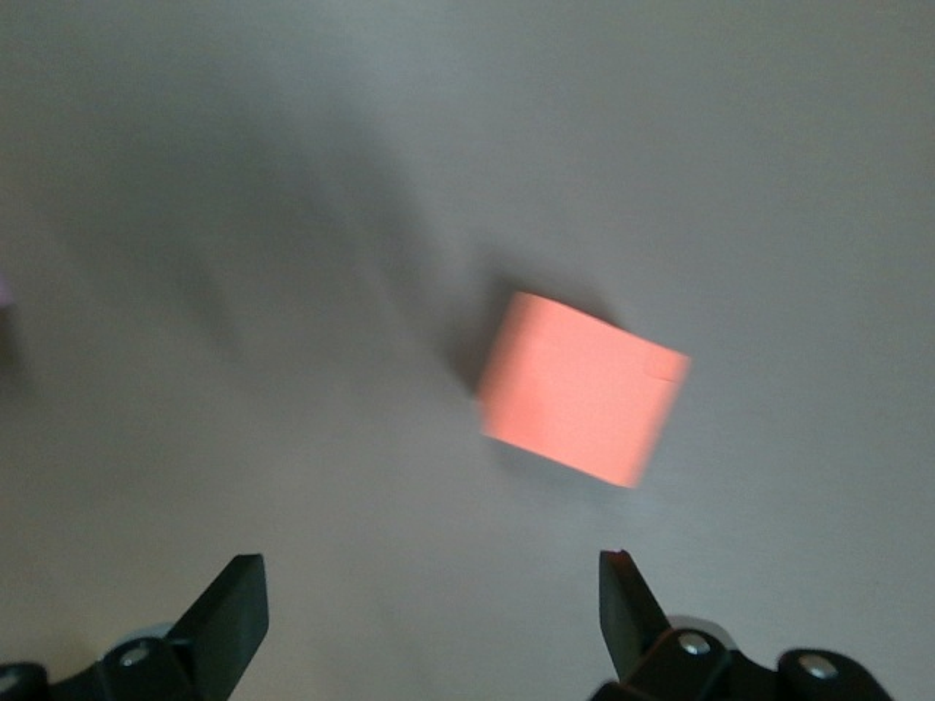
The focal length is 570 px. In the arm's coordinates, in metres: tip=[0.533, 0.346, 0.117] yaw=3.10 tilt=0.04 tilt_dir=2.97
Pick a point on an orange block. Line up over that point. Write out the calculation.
Orange block: pixel (579, 393)
Going straight down, the gripper lands at: (437, 442)
Error right in the picture ≈ 0.058 m
Error up in the picture ≈ 0.034 m
Picture right, in the arm's axes = (cos(yaw), sin(yaw)) = (cos(3.10), sin(3.10)) = (-0.999, 0.042)
Picture up, in the arm's axes = (-sin(yaw), cos(yaw)) = (-0.042, -0.999)
Move = error right · picture right + error up · picture up = 0.058 · (-0.999, 0.042) + 0.034 · (-0.042, -0.999) = (-0.059, -0.032) m
Goal = tip + move = (0.533, 0.346) + (-0.059, -0.032) = (0.474, 0.314) m
Distance to move = √((-0.059)² + (-0.032)²) = 0.067 m
Lined up already (within 0.02 m)? 0.067 ≥ 0.02, so no
